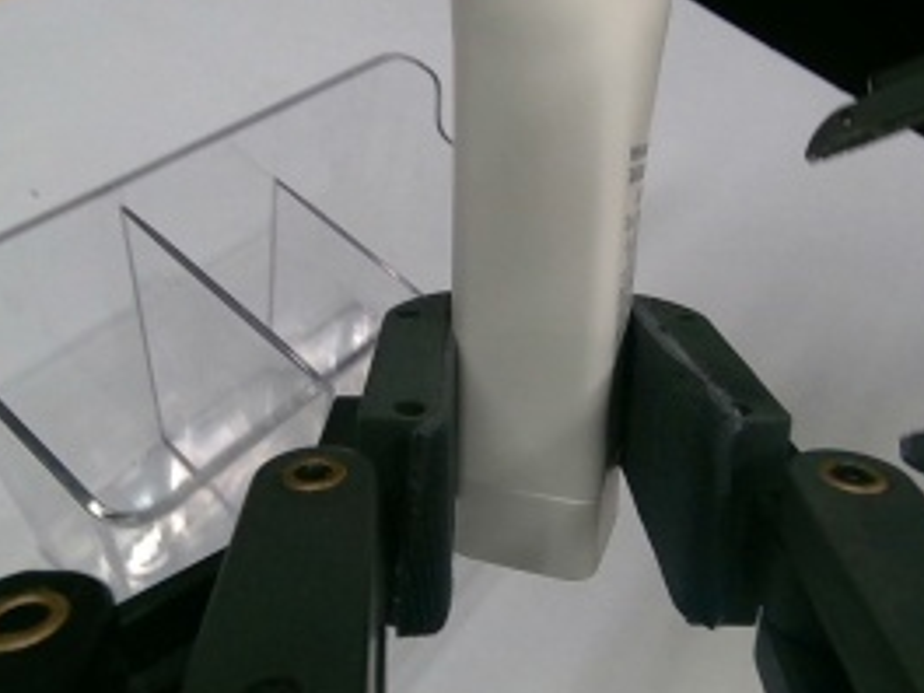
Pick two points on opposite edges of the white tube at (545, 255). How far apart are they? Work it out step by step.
Real span ≈ 2.2 cm
Opposite edges: (456, 255), (631, 255)
Apparent span = 631 - 456 = 175 px
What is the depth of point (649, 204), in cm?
35.0
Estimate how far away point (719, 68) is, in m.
0.44
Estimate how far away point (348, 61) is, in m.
0.35
